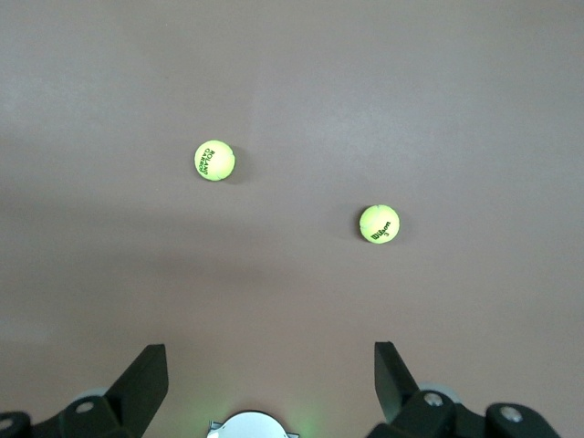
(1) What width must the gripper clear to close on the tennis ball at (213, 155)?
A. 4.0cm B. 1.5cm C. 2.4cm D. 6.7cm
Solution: D. 6.7cm
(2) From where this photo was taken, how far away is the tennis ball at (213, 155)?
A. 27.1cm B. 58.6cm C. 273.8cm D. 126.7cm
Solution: B. 58.6cm
